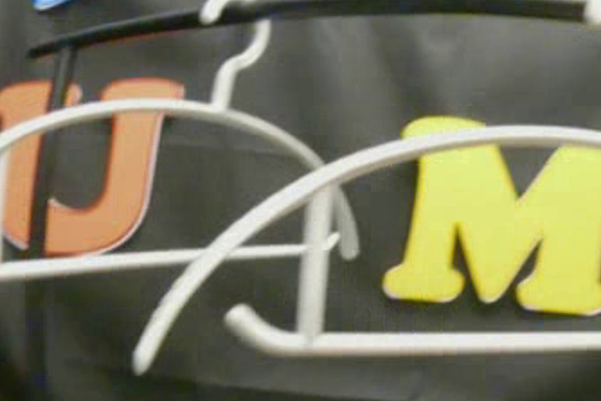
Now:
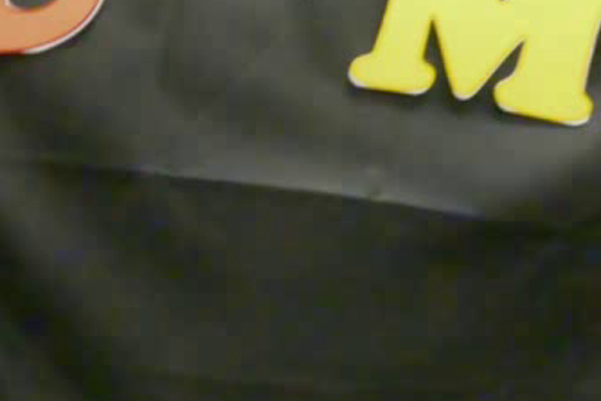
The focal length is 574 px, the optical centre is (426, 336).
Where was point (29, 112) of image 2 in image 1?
[87, 315]
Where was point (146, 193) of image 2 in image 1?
[203, 393]
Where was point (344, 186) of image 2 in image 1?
[386, 385]
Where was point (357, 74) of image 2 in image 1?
[391, 286]
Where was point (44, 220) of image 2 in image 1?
out of view
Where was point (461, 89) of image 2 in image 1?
[487, 292]
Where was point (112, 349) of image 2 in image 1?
out of view
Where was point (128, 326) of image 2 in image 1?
out of view
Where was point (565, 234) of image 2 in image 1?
out of view
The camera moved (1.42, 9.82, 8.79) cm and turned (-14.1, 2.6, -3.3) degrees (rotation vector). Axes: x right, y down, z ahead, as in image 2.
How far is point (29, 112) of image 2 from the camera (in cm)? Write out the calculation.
Same point in image 1: (87, 315)
Lens distortion: too large to triangulate
Estimated depth ≈ 57.8 cm
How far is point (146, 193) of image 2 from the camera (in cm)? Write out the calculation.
Same point in image 1: (203, 393)
Lens distortion: too large to triangulate
Estimated depth ≈ 68.5 cm
